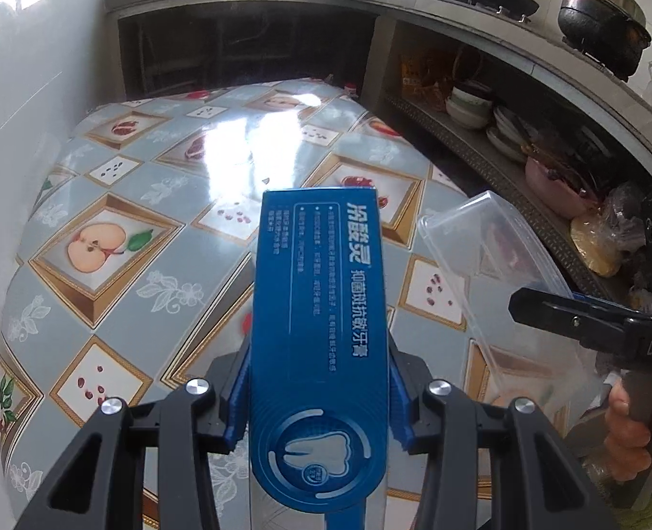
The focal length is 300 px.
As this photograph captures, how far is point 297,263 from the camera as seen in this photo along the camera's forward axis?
0.105 metres

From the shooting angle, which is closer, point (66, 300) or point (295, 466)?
point (295, 466)

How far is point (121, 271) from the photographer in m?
0.218

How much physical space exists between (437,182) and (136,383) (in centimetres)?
40.5

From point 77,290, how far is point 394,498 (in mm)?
302

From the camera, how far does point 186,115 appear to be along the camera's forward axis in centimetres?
42.2

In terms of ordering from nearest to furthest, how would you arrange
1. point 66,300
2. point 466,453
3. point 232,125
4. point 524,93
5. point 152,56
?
point 466,453, point 66,300, point 232,125, point 524,93, point 152,56

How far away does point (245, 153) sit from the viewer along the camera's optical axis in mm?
357

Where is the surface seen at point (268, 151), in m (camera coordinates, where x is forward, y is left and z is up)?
(0.365, 0.075, 0.149)

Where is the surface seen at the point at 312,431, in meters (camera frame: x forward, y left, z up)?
(0.083, 0.004, -0.053)

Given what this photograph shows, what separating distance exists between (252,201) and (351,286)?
0.228m

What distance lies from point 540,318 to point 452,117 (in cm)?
97.0

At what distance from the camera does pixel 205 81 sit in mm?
1154

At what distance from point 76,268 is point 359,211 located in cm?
26.6

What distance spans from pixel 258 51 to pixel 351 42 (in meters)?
0.442

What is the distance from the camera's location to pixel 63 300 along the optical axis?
0.184 metres

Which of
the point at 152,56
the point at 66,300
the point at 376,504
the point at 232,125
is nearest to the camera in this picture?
the point at 376,504

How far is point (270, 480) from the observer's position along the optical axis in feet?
0.251

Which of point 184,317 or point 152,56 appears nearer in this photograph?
point 184,317

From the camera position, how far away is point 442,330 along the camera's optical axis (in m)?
0.235

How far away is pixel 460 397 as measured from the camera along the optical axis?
74 millimetres

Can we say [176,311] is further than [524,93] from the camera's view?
No

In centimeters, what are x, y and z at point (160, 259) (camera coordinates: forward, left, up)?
(23.4, 14.7, 0.4)
